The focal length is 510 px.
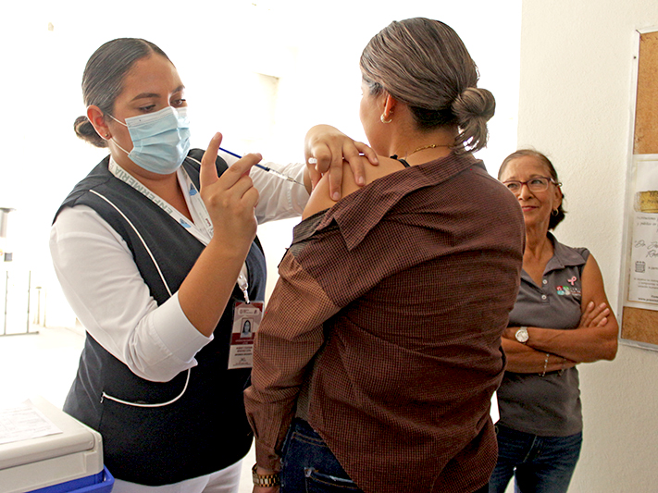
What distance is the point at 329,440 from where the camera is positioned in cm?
91

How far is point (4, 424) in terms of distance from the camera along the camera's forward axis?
3.37ft

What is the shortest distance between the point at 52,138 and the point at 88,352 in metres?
5.14

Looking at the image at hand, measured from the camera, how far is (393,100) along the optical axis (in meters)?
0.98

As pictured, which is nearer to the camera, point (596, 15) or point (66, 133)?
point (596, 15)

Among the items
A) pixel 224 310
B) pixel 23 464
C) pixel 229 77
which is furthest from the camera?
pixel 229 77

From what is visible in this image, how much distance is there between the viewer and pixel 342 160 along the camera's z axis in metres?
1.03

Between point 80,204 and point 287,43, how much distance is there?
15.2ft

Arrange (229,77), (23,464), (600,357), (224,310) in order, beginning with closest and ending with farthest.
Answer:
(23,464)
(224,310)
(600,357)
(229,77)

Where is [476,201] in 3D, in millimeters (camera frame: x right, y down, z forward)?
(261, -80, 906)

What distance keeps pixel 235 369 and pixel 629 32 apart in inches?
73.8

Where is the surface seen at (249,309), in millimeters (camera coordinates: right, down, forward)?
(-194, 153, 1242)

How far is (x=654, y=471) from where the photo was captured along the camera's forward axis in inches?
73.6

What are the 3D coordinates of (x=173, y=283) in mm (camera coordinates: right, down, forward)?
(-352, 84, 1150)

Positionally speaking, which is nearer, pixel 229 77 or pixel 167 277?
pixel 167 277

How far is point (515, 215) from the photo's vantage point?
3.17 feet

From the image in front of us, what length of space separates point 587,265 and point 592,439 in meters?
0.73

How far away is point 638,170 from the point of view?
6.24 feet

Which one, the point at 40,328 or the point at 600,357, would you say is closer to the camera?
the point at 600,357

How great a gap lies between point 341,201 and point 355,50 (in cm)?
392

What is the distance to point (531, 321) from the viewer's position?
1.75 metres

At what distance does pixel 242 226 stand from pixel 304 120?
14.3 ft

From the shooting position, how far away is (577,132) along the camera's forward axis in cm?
206
